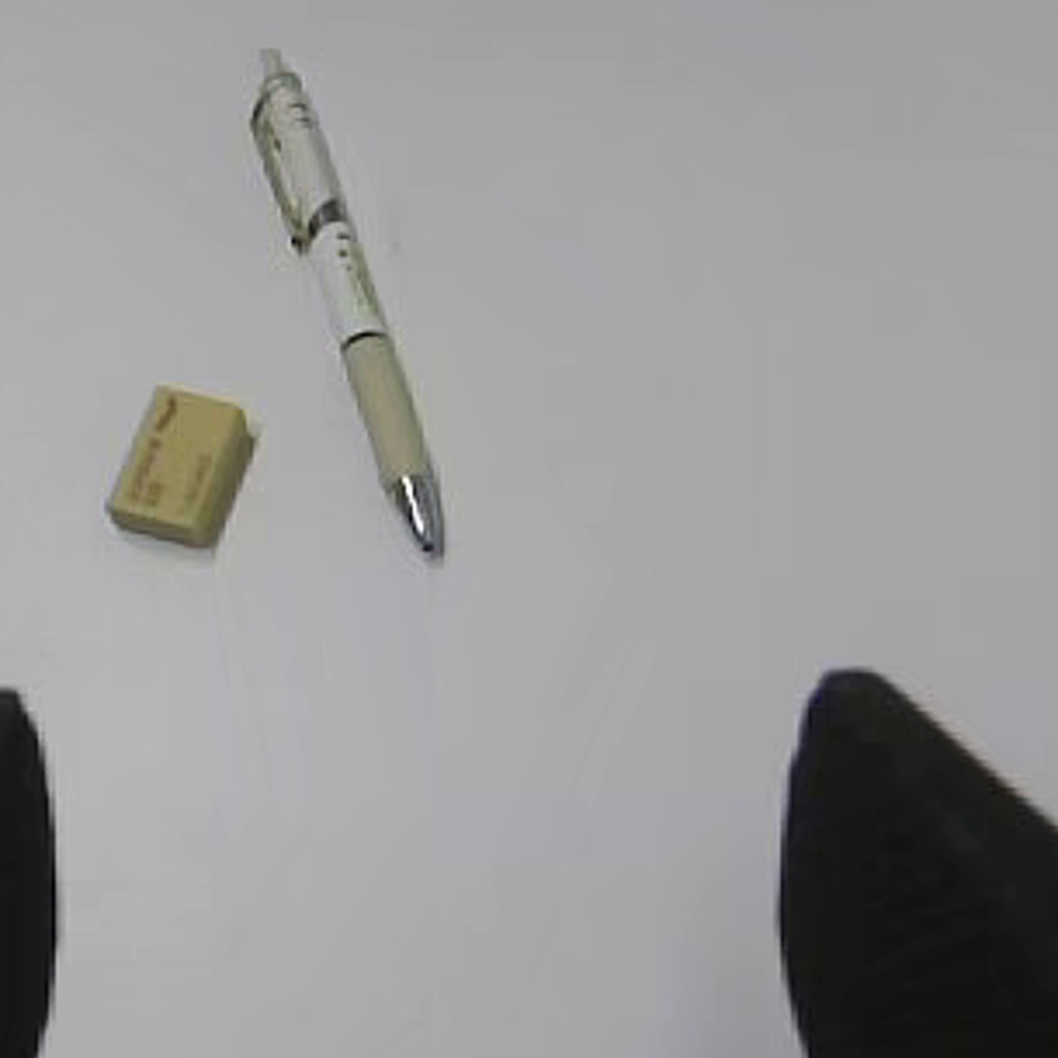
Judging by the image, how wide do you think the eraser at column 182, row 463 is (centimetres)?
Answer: 2.4 cm
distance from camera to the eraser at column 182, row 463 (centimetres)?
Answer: 37.1 cm
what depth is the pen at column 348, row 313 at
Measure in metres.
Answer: 0.393 m
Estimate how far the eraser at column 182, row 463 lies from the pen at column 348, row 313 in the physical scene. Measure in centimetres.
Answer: 5.4 cm
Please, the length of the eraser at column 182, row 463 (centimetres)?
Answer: 3.4 cm
